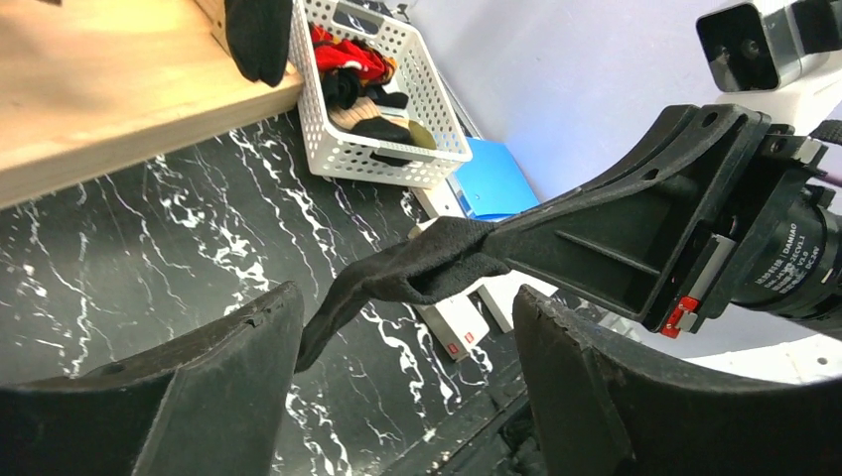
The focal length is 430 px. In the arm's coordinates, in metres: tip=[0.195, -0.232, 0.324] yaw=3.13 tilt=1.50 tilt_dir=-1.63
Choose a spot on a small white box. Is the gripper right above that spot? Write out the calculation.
Small white box: at (462, 322)
Where the gripper would land: (215, 437)
Offset right in the picture ≈ 0.246 m
Offset up in the picture ≈ 0.149 m
Picture right, in the arm's axes = (cos(yaw), sin(yaw)) = (cos(3.13), sin(3.13)) = (-1.000, 0.012)
Picture up, in the arm's axes = (-sin(yaw), cos(yaw)) = (-0.012, -1.000)
Move = offset right * picture right + offset up * picture up = 0.246 * (-1.000, 0.012) + 0.149 * (-0.012, -1.000) = (-0.248, -0.146) m
New position = tip + move = (0.195, -0.232) + (-0.248, -0.146) = (-0.053, -0.378) m
Distance to move = sqrt((-0.248)^2 + (-0.146)^2) = 0.288 m
Lined up (within 0.02 m)? 0.288 >= 0.02, so no
